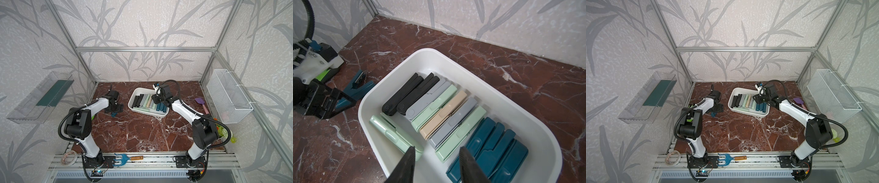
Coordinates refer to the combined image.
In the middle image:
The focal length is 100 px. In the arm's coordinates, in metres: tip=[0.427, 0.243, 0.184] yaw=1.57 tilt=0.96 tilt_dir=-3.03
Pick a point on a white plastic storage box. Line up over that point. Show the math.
White plastic storage box: at (430, 54)
Going straight down, the gripper lands at: (447, 151)
Offset right in the image ≈ -0.035 m
Offset up in the image ≈ 0.232 m
Image right, in the arm's axes = (cos(yaw), sin(yaw)) = (cos(1.57), sin(1.57)) = (0.001, 1.000)
Image up, in the arm's axes = (-sin(yaw), cos(yaw)) = (-1.000, 0.001)
Move = offset right × image right + offset up × image up = -0.035 × (0.001, 1.000) + 0.232 × (-1.000, 0.001) = (-0.232, -0.035) m
Target = tip + move = (0.427, 0.243) + (-0.232, -0.035) = (0.195, 0.208) m
Length of the move = √((-0.232)² + (-0.035)²) = 0.235 m
Already lined up (within 0.02 m)? 0.235 ≥ 0.02, so no
